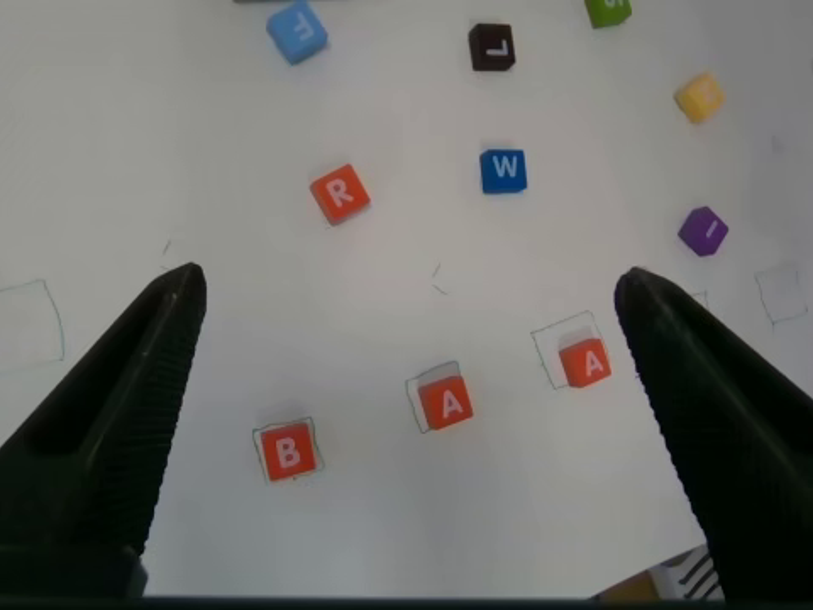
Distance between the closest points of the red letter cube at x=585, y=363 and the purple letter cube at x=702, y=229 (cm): 12.7 cm
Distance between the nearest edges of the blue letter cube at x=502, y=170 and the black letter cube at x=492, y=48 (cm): 6.6 cm
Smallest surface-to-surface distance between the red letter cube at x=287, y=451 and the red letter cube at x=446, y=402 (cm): 7.7 cm
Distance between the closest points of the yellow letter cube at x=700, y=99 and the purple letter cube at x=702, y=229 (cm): 7.5 cm
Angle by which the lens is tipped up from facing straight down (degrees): 20°
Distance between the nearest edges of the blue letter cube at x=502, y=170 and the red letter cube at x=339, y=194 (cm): 9.3 cm
